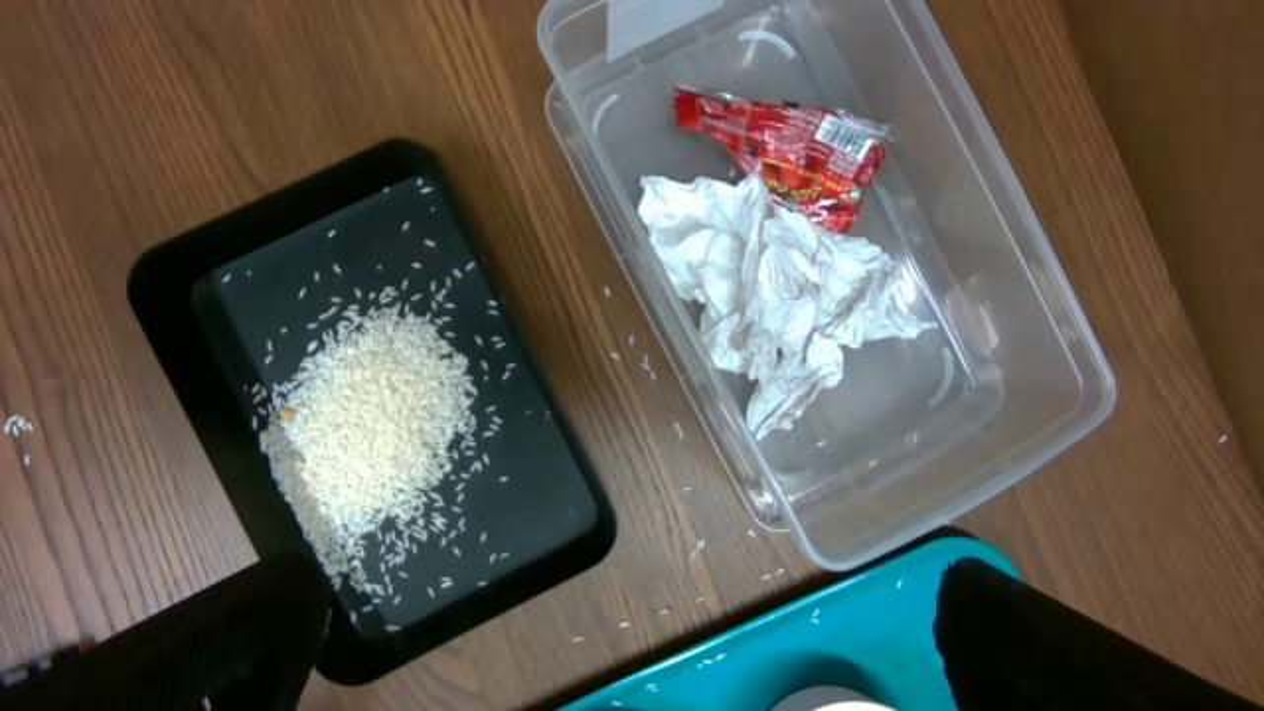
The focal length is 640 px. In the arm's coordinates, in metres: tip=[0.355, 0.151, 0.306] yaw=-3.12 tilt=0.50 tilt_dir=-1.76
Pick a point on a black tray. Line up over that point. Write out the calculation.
Black tray: at (218, 283)
Going straight down, the gripper lands at: (574, 428)
Offset right in the picture ~ -0.218 m
Offset up in the picture ~ 0.087 m
Picture right, in the arm's axes = (cos(yaw), sin(yaw)) = (cos(-3.12), sin(-3.12)) = (-1.000, -0.022)
Picture up, in the arm's axes = (-sin(yaw), cos(yaw)) = (0.022, -1.000)
Move = offset right * picture right + offset up * picture up = -0.218 * (-1.000, -0.022) + 0.087 * (0.022, -1.000) = (0.220, -0.082) m
Target = tip + move = (0.355, 0.151) + (0.220, -0.082) = (0.575, 0.069) m
Length of the move = sqrt(0.220**2 + (-0.082)**2) = 0.235 m
Lined up before moving (within 0.02 m)? 0.235 >= 0.02, so no
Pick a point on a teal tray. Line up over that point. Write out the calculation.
Teal tray: at (850, 638)
Going straight down, the gripper lands at: (574, 428)
Offset right in the picture ~ 0.180 m
Offset up in the picture ~ -0.137 m
Picture right, in the arm's axes = (cos(yaw), sin(yaw)) = (cos(-3.12), sin(-3.12)) = (-1.000, -0.022)
Picture up, in the arm's axes = (-sin(yaw), cos(yaw)) = (0.022, -1.000)
Move = offset right * picture right + offset up * picture up = 0.180 * (-1.000, -0.022) + (-0.137) * (0.022, -1.000) = (-0.183, 0.133) m
Target = tip + move = (0.355, 0.151) + (-0.183, 0.133) = (0.172, 0.284) m
Length of the move = sqrt((-0.183)**2 + 0.133**2) = 0.226 m
Lined up before moving (within 0.02 m)? 0.226 >= 0.02, so no
